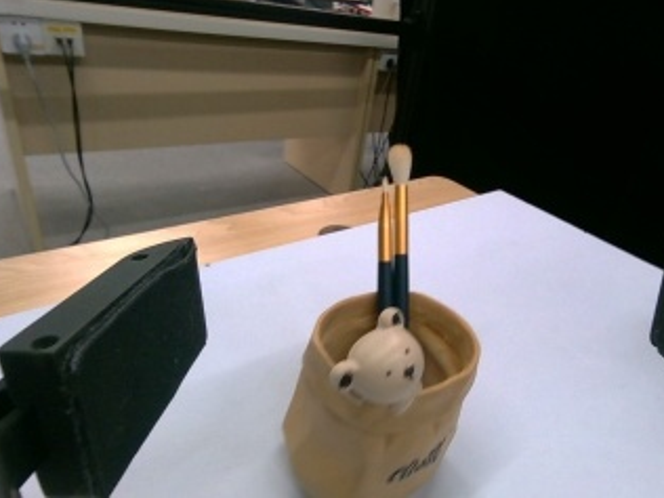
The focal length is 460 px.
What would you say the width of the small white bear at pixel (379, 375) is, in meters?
0.029 m

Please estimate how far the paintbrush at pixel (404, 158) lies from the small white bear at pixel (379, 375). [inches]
4.8 in

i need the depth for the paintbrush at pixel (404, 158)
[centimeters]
23.5 cm

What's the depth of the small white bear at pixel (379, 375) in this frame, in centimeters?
15.4 cm

